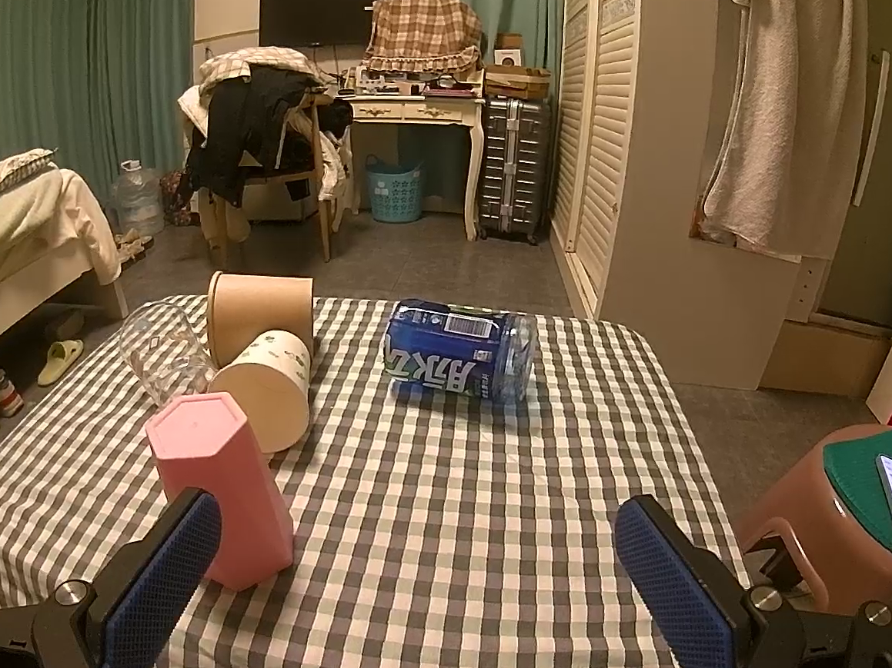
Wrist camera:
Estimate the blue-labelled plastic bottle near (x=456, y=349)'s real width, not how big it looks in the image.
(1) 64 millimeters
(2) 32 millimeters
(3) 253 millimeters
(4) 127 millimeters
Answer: 1
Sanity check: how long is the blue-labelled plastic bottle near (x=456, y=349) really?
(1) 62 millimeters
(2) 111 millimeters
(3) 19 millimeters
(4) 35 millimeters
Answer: 2
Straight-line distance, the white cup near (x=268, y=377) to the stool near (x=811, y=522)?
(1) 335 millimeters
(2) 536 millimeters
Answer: 2
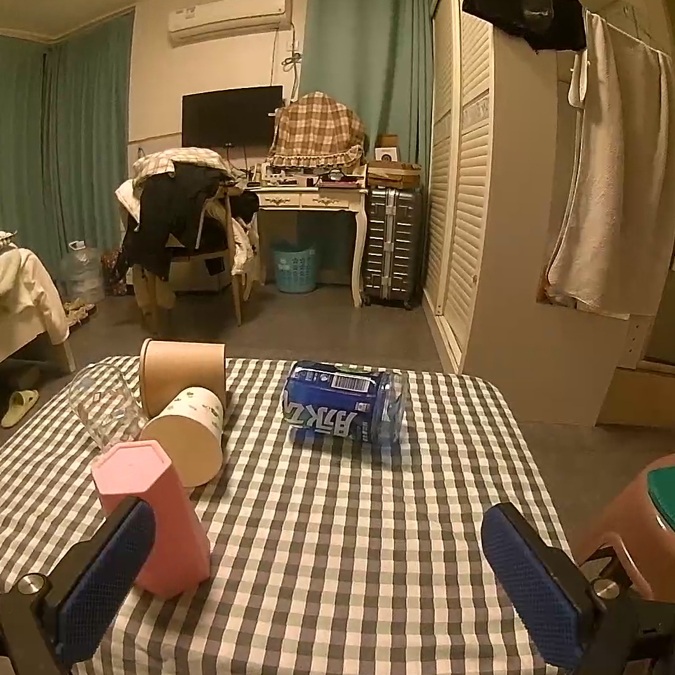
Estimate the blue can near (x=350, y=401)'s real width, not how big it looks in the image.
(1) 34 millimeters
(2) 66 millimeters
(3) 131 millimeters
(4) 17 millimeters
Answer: 2
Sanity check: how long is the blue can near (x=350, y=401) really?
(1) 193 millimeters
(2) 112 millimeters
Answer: 2
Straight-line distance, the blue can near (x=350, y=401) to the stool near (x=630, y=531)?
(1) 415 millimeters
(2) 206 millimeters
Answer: 1
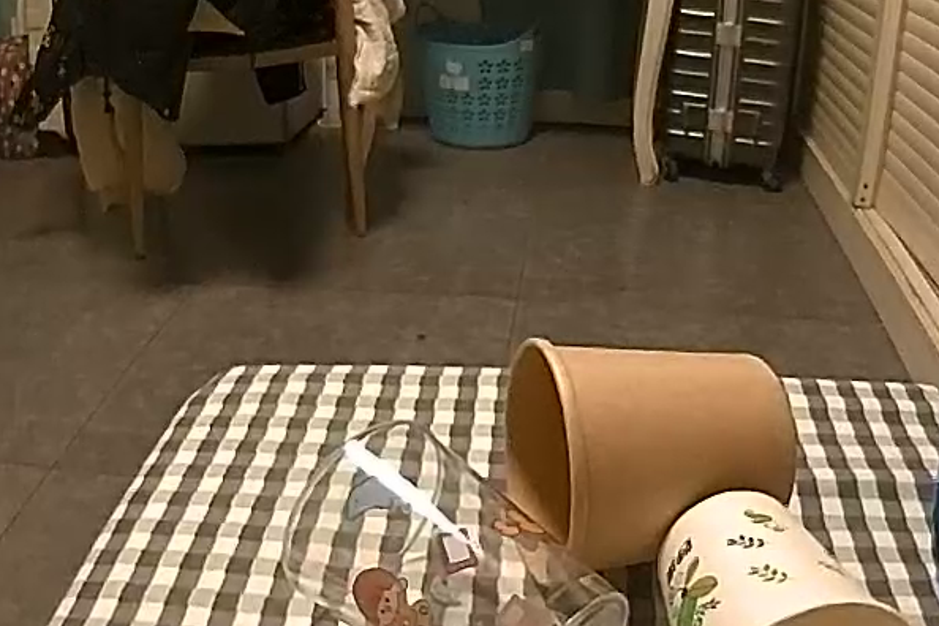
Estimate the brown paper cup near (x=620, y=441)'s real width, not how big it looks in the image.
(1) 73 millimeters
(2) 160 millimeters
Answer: 1
